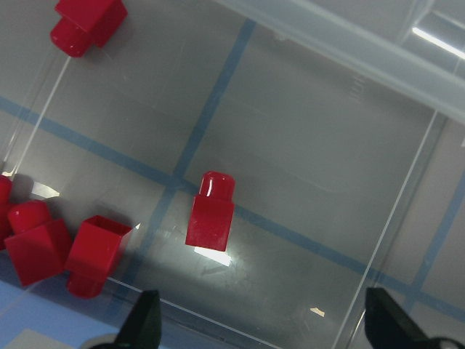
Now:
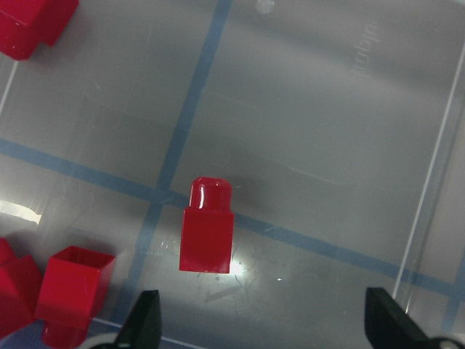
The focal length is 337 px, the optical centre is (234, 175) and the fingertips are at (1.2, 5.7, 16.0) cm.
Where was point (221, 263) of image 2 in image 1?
[220, 243]
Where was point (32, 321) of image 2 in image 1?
[61, 271]
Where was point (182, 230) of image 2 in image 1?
[191, 212]
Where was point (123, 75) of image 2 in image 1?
[157, 77]
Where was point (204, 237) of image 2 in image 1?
[208, 220]
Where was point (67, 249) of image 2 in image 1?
[94, 217]
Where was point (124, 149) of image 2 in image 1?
[150, 140]
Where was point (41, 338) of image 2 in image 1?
[66, 285]
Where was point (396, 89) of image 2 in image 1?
[383, 116]
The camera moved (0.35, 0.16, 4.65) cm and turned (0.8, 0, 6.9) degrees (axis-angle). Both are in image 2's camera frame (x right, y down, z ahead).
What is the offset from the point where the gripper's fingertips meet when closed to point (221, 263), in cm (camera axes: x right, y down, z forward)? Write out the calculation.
In image 1: (220, 243)
Lens distortion: small
Corrected for the turn = (220, 243) rotated by (-0.8, 0, -6.9) degrees = (229, 249)
Shift in y = 249 − 263 = -14 px
Pixels from centre = 249 − 175 = 74 px
Depth = (focal length × move down − pixels from centre × move ahead) ÷ shift = (337 × 0.16 − 74 × 4.65) ÷ (-14) = (53.92 − 344.1) ÷ (-14) = -290.18 ÷ (-14) = 20.7 cm
Right of the camera = (x − centre x) × depth ÷ focal length = (221 − 234) × 20.7 ÷ 337 = -0.8 cm
Down from the camera = (y − centre y) × depth ÷ focal length = (263 − 175) × 20.7 ÷ 337 = 5.4 cm
Offset = (right, down, depth) − fingertips = (-0.8, 5.4, 20.7) − (1.2, 5.7, 16.0) = (-2.0, -0.3, 4.7) cm
Would closing now pinch that exact spot? no
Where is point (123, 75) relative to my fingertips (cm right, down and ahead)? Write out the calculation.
In image 1: (157, 77)
Lens distortion: small
Corrected for the turn = (157, 77) rotated by (-0.8, 0, -6.9) degrees = (146, 92)
Shift in x = 146 − 123 = 23 px
Pixels from centre = 146 − 234 = -88 px
Depth = (focal length × move right − pixels from centre × move ahead) ÷ shift = (337 × 0.35 − (-88) × 4.65) ÷ 23 = (117.95 − (-409.2)) ÷ 23 = 527.15 ÷ 23 = 22.9 cm
Right of the camera = (x − centre x) × depth ÷ focal length = (123 − 234) × 22.9 ÷ 337 = -7.5 cm
Down from the camera = (y − centre y) × depth ÷ focal length = (75 − 175) × 22.9 ÷ 337 = -6.8 cm
Offset = (right, down, depth) − fingertips = (-7.5, -6.8, 22.9) − (1.2, 5.7, 16.0) = (-8.7, -12.5, 6.9) cm
Would closing now pinch that exact spot? no
